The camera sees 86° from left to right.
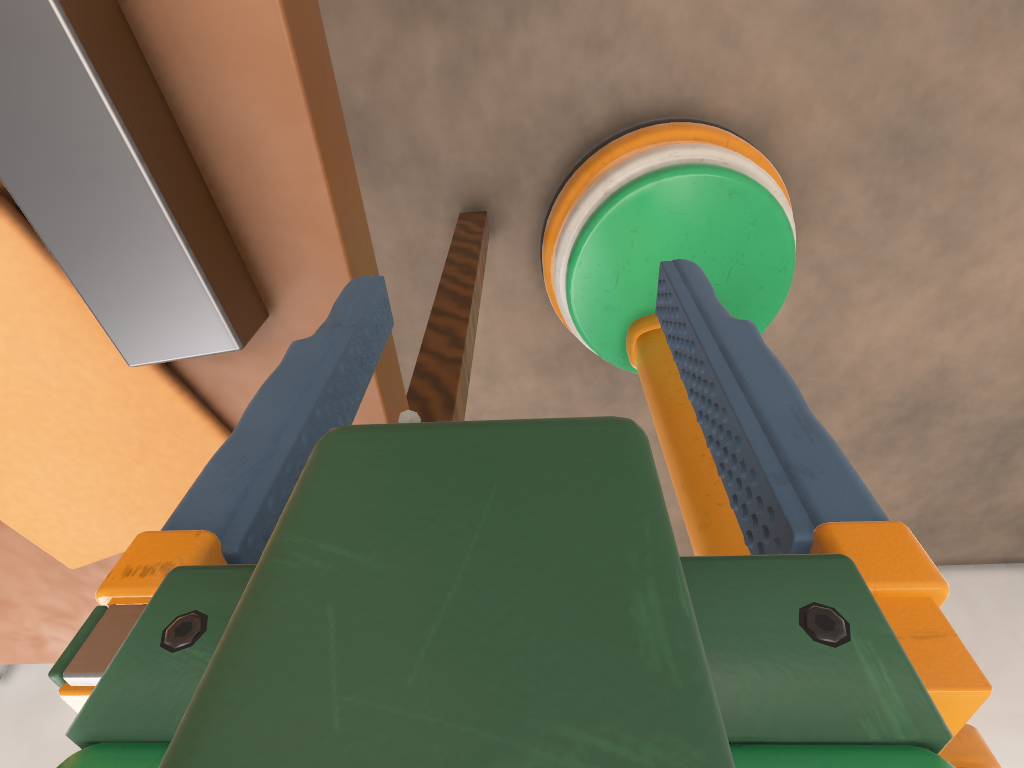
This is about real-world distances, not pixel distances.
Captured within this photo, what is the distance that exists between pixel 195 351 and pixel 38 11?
110 mm

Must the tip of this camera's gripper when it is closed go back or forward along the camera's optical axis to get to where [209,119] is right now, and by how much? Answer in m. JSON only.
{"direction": "forward", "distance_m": 0.029}

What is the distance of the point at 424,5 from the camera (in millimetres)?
819

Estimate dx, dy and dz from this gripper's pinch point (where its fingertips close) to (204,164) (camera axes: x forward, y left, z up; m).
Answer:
(0.038, 0.117, 0.054)

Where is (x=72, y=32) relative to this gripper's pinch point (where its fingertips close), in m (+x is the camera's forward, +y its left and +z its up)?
(-0.011, 0.127, 0.072)

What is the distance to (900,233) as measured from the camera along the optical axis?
100.6 centimetres

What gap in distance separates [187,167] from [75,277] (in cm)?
5.7

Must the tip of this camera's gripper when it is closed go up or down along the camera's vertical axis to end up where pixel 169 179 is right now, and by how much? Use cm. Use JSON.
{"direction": "up", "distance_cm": 4.2}

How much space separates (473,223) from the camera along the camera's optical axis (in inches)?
36.99

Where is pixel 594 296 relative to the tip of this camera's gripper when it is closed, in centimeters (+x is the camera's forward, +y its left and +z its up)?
(70.1, -12.7, 11.1)

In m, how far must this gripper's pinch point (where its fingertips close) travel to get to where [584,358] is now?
1.014

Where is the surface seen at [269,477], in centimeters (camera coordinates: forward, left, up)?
(9.5, 4.2, -1.6)

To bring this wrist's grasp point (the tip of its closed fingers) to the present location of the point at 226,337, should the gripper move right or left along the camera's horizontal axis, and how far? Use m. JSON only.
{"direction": "left", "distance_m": 0.113}

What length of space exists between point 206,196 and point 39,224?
0.053 metres

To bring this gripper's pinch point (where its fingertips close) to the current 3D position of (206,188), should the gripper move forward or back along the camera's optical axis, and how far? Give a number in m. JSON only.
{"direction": "forward", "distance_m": 0.040}

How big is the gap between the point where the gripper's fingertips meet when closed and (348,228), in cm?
10.1

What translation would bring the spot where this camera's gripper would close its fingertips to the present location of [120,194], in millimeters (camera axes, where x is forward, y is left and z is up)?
(15, 132, 35)

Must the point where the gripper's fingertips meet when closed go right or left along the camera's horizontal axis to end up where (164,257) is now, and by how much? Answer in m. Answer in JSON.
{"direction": "left", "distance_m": 0.125}

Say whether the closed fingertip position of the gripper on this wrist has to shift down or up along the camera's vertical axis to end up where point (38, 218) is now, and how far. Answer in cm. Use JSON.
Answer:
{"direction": "up", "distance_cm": 2.9}

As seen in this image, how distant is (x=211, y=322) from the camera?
0.682ft
